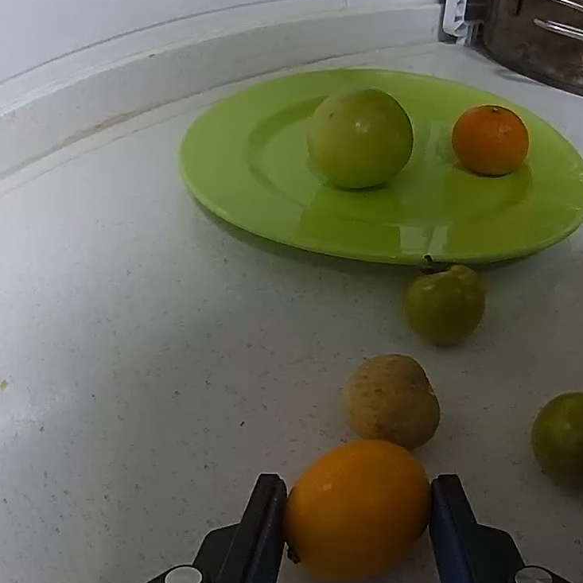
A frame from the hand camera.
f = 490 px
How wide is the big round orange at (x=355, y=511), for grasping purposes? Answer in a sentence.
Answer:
I'd estimate 1.5 inches.
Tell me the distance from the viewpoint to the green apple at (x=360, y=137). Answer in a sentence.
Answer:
The green apple at (x=360, y=137) sits about 7.9 inches away.
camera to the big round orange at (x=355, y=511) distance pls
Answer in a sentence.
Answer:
That's 4.2 inches.
